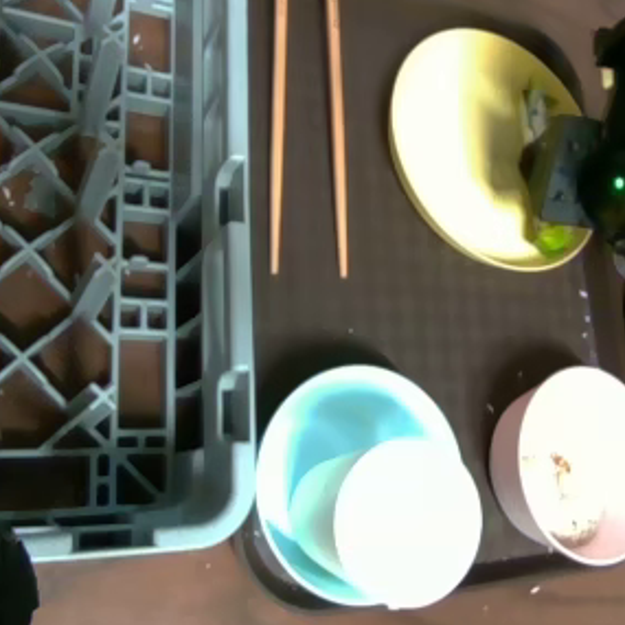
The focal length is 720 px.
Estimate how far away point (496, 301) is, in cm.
49.4
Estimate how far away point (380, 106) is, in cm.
48.5
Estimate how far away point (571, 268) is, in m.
0.54
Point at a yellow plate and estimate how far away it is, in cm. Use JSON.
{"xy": [468, 75], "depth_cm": 52.3}
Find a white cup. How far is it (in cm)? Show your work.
Pixel: (384, 505)
Endpoints: (364, 453), (416, 607)
Apparent size = sqrt((416 - 364)^2 + (607 - 453)^2) = 163 px
Real size: about 7.3 cm
Depth = focal length * real size / apparent size = 720 * 7.3 / 163 = 32.2 cm
